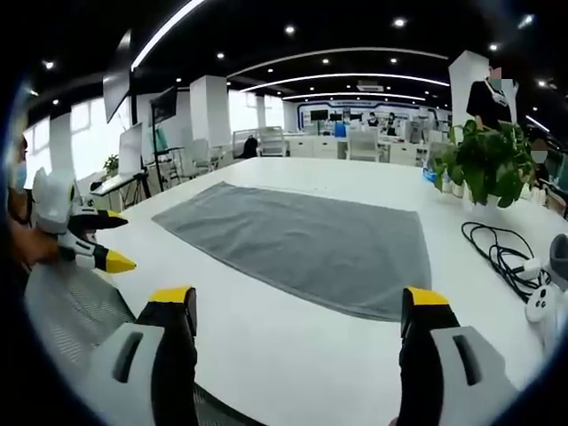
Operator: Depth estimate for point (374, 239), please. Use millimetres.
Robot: 347
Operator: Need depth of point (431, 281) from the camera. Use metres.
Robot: 0.221
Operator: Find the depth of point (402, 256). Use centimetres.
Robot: 29.0
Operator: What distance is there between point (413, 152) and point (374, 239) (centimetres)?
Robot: 257.8
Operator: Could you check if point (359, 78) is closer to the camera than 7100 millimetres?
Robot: yes
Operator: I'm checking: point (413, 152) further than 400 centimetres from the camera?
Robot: no
